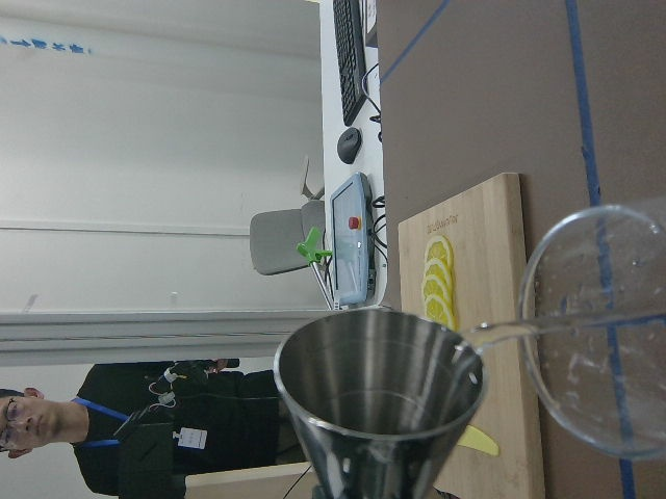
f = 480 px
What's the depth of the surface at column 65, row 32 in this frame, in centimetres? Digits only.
223.7
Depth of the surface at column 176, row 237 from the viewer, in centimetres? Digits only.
253.0
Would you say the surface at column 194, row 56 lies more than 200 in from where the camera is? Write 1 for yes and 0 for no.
0
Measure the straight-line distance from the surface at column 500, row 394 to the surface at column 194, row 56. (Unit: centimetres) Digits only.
243.0
